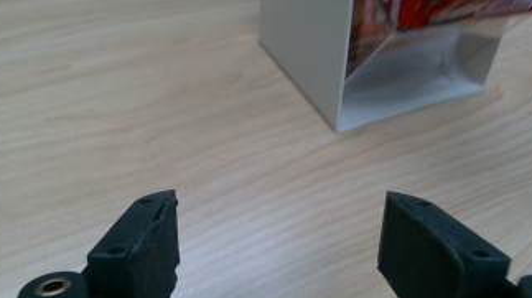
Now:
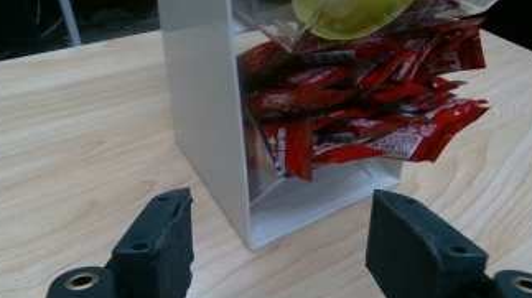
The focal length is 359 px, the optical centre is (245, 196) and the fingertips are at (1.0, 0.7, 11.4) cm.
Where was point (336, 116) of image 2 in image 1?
out of view
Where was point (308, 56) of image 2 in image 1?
out of view
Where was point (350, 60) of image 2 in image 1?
out of view
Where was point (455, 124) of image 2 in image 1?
out of view
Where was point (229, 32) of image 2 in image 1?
out of view
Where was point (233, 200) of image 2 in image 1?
[321, 88]
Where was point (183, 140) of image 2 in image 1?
[267, 39]
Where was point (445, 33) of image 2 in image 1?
out of view
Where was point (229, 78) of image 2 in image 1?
out of view
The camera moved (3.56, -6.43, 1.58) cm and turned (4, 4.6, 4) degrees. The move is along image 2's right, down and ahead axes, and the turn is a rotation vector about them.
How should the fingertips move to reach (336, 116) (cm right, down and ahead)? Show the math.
Same point in image 1: out of view, so can't triangulate
Estimated depth ≈ 16.5 cm
Right of the camera = (x − centre x) × depth / focal length = (336 − 245) × 16.5 / 359 = 4.2 cm
Down from the camera = (y − centre y) × depth / focal length = (116 − 196) × 16.5 / 359 = -3.7 cm
Offset = (right, down, depth) − fingertips = (4.2, -3.7, 16.5) − (1.0, 0.7, 11.4) = (3.2, -4.4, 5.1) cm
Would closing now pinch that exact spot? no
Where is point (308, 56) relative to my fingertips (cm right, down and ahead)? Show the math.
Same point in image 1: out of view, so can't triangulate
Estimated depth ≈ 16.5 cm
Right of the camera = (x − centre x) × depth / focal length = (308 − 245) × 16.5 / 359 = 2.9 cm
Down from the camera = (y − centre y) × depth / focal length = (56 − 196) × 16.5 / 359 = -6.4 cm
Offset = (right, down, depth) − fingertips = (2.9, -6.4, 16.5) − (1.0, 0.7, 11.4) = (1.9, -7.1, 5.1) cm
Would closing now pinch that exact spot? no
